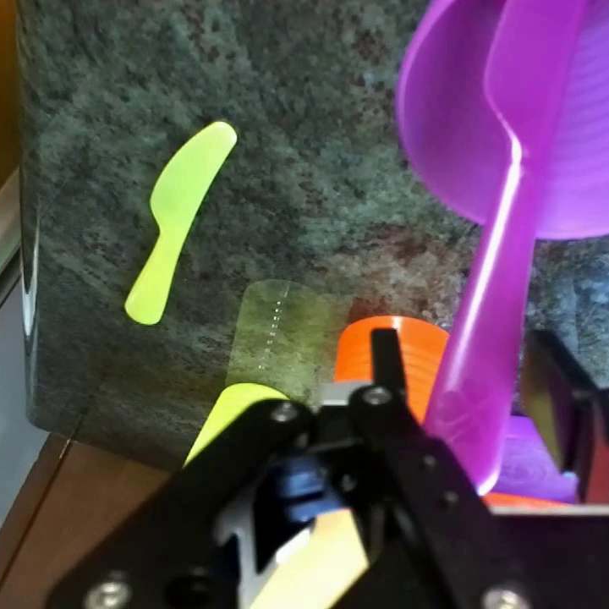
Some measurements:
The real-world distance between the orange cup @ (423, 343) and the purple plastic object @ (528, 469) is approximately 17.9 cm.
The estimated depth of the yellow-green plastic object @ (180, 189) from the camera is 29.6 cm.
